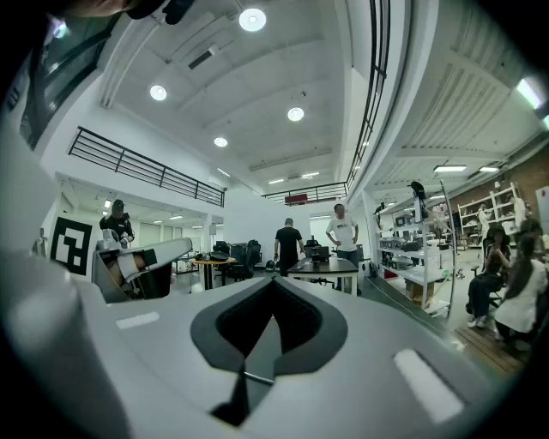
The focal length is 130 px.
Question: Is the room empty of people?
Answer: No, several people are there.

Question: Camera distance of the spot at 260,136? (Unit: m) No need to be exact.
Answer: about 5.0 m

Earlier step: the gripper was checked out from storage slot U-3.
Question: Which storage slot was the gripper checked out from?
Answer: U-3

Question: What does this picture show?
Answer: A fisheye view from a gripper of a bright, high-ceilinged workshop or office, with several people standing and sitting around desks and shelves.

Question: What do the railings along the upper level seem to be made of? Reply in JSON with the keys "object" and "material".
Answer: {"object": "upper-level railings", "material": "metal"}

